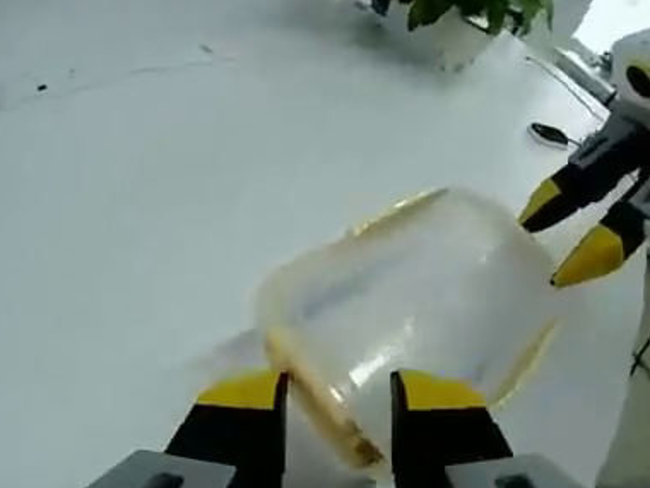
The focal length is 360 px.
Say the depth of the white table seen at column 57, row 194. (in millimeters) The distance from the camera to the white table seen at column 57, row 194 is 210 mm.
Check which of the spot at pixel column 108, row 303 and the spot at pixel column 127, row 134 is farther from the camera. Between the spot at pixel column 108, row 303 and the spot at pixel column 127, row 134, the object deeper in the scene is the spot at pixel column 127, row 134.
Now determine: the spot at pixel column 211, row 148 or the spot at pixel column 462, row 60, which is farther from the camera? Between the spot at pixel column 211, row 148 and the spot at pixel column 462, row 60, the more distant from the lens is the spot at pixel column 462, row 60.
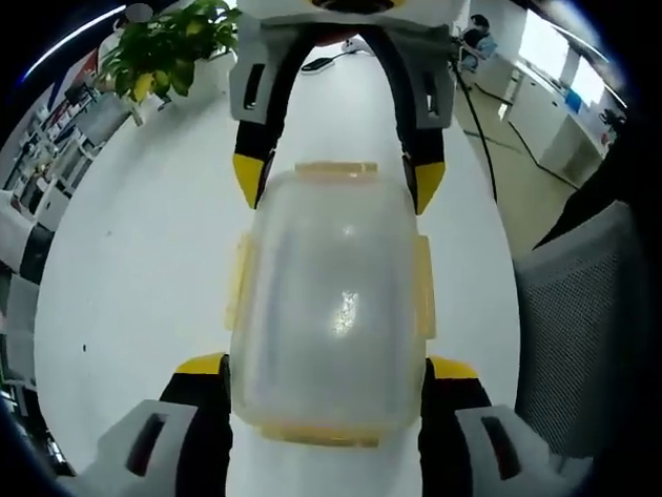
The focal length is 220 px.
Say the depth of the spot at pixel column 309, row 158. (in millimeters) The distance from the camera to the spot at pixel column 309, row 158 is 267 mm.
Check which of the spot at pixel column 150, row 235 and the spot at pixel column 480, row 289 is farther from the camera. Between the spot at pixel column 150, row 235 and the spot at pixel column 480, row 289, the object deeper in the scene is the spot at pixel column 150, row 235.
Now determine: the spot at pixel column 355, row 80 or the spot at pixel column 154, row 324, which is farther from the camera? Between the spot at pixel column 355, row 80 and the spot at pixel column 154, row 324, the more distant from the lens is the spot at pixel column 355, row 80.
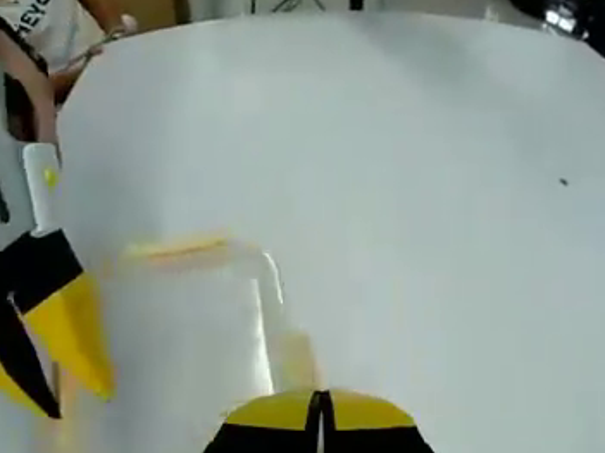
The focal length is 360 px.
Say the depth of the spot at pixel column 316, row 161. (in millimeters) The distance from the camera to the spot at pixel column 316, row 161 is 332 mm.
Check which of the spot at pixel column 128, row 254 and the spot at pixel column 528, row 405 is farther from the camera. Between the spot at pixel column 128, row 254 and the spot at pixel column 528, row 405, the object deeper in the scene is the spot at pixel column 128, row 254.
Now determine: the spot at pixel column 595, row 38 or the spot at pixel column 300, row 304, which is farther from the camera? Between the spot at pixel column 595, row 38 and the spot at pixel column 300, row 304, the more distant from the lens is the spot at pixel column 595, row 38.
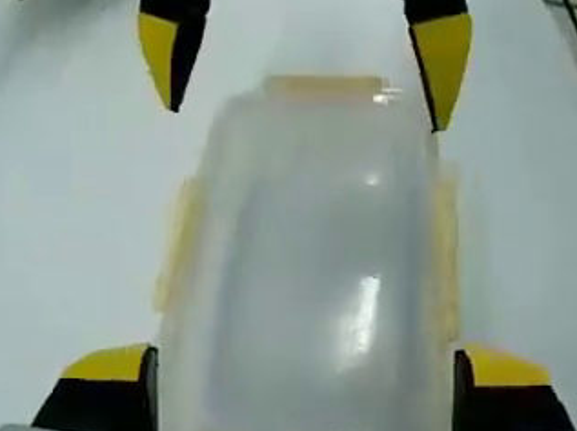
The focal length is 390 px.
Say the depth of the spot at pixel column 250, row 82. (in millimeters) The distance from the camera to the spot at pixel column 250, row 82 is 295 mm.
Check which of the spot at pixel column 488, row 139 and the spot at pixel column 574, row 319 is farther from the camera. Between the spot at pixel column 488, row 139 and the spot at pixel column 574, row 319, the object deeper in the scene is the spot at pixel column 488, row 139.
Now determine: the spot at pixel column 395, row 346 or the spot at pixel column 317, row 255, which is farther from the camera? Between the spot at pixel column 395, row 346 and the spot at pixel column 317, row 255, the more distant from the lens is the spot at pixel column 317, row 255.
